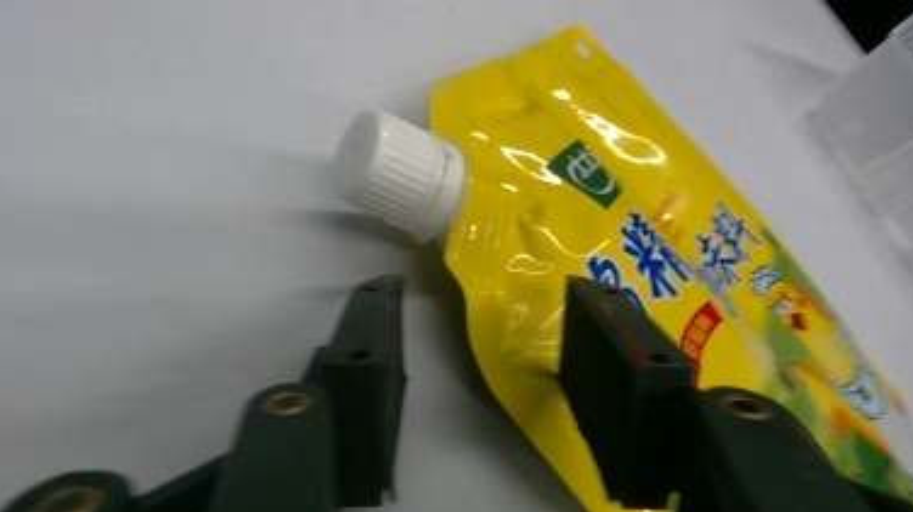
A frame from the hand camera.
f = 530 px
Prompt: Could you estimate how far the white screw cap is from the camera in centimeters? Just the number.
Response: 9.3

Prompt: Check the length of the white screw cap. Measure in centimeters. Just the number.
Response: 2.5

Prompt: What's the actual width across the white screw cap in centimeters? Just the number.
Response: 1.8

